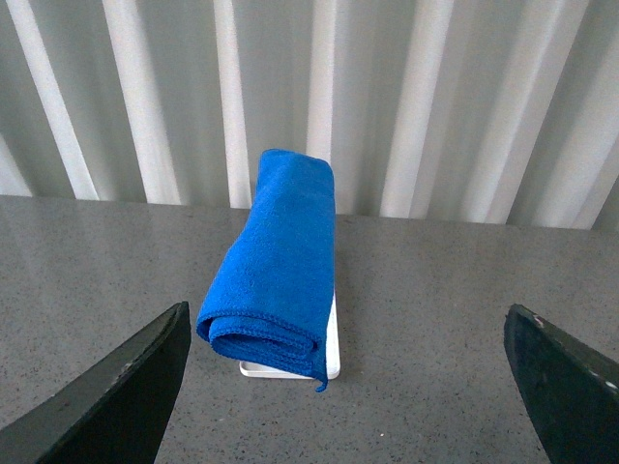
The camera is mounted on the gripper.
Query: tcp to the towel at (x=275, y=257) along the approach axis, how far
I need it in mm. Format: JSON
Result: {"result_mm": 201}
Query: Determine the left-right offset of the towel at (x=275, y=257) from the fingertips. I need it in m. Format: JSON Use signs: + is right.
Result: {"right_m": -0.038}
